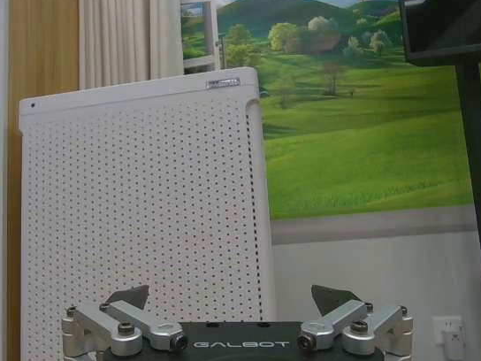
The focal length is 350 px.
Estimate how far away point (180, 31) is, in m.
1.304
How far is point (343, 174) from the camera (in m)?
1.164
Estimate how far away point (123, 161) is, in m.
0.742
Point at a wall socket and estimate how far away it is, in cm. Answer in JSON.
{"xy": [442, 322], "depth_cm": 106.7}
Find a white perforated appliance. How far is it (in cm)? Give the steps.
Pixel: (145, 185)
Edges: (22, 252), (270, 237)
Span in pixels = sqrt((270 - 22)^2 + (252 - 237)^2) = 248 px
Actual span: about 54.5 cm
Distance from the camera = focal length * actual span / span in pixels = 350 * 54.5 / 248 = 76.9 cm
